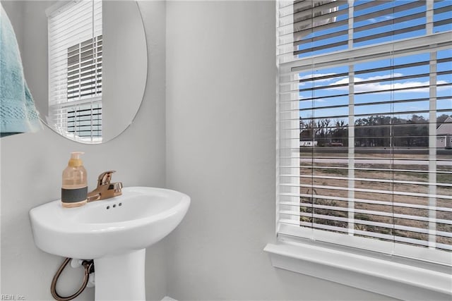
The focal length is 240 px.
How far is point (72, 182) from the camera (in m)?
0.831
